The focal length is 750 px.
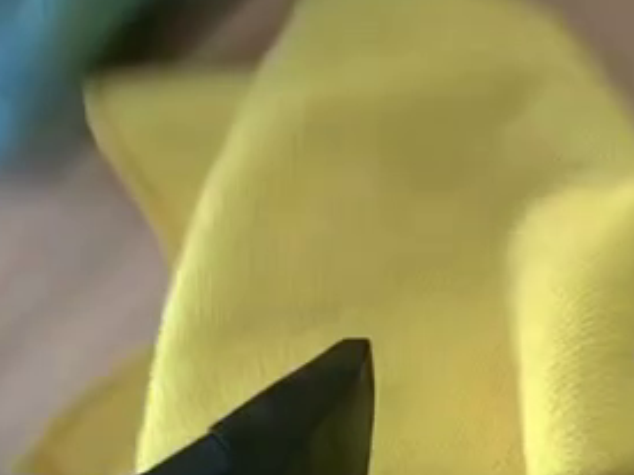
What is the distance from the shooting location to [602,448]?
141 mm

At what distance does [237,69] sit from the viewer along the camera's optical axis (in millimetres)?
198

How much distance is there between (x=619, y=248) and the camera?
15.6 cm

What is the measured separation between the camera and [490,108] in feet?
0.554

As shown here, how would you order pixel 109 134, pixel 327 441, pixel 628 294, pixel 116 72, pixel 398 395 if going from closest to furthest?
pixel 327 441 → pixel 628 294 → pixel 398 395 → pixel 109 134 → pixel 116 72

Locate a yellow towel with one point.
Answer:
(453,267)

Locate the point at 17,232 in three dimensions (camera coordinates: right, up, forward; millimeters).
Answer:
(-86, 1, 239)

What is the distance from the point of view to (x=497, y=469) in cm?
16.2

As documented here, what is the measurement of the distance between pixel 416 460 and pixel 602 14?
12.2cm

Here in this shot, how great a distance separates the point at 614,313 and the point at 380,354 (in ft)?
0.180

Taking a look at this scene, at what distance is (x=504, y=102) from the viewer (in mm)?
168

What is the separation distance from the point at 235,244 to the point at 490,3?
83 mm

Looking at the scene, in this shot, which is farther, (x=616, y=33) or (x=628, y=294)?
(x=616, y=33)

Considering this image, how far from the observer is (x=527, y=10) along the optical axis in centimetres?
17.5

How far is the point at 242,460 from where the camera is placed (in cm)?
7.1

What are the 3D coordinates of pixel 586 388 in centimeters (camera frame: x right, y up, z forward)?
(5.5, -3.1, 14.4)

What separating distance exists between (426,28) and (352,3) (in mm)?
19

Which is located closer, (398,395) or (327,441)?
(327,441)
